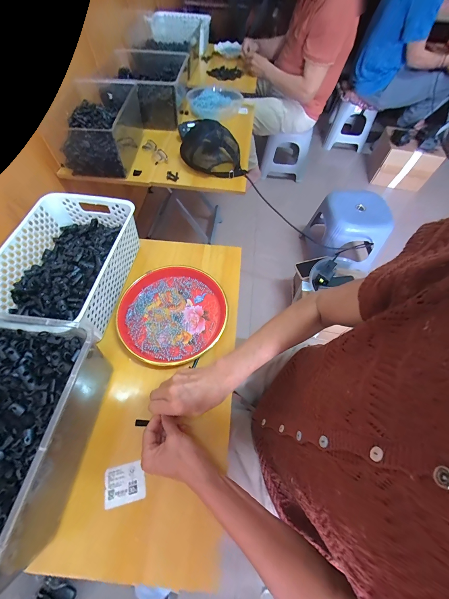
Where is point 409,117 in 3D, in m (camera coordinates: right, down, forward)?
(1.272, -1.255, 1.581)

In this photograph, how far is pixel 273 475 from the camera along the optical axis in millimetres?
377

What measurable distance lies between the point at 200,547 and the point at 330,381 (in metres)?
0.309

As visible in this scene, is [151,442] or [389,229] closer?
[151,442]

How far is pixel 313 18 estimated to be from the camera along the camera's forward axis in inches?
34.44

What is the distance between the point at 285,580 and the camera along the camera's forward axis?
0.255m

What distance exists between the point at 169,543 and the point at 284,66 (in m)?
1.820

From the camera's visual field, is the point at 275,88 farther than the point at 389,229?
Yes

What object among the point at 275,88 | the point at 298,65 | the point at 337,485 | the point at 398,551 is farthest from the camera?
the point at 275,88

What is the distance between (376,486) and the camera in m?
0.187

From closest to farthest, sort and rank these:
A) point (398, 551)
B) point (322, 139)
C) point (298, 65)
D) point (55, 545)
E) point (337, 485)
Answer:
point (398, 551) < point (337, 485) < point (55, 545) < point (298, 65) < point (322, 139)

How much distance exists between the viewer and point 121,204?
0.501 meters

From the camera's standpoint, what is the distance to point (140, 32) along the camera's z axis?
1.115 meters

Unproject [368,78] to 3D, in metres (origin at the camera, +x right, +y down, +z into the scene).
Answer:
(0.895, -1.374, 1.430)

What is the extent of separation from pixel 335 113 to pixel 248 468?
7.446ft

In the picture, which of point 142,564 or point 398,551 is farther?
point 142,564

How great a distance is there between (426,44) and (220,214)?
5.429ft

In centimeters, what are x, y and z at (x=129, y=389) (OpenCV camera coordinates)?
(-18.2, 17.2, 44.1)

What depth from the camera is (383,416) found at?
199 millimetres

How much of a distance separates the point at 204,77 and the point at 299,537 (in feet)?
6.243

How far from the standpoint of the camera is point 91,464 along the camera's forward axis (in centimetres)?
36.6

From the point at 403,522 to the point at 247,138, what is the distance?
4.103 feet

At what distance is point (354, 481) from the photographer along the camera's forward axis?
20.5 cm
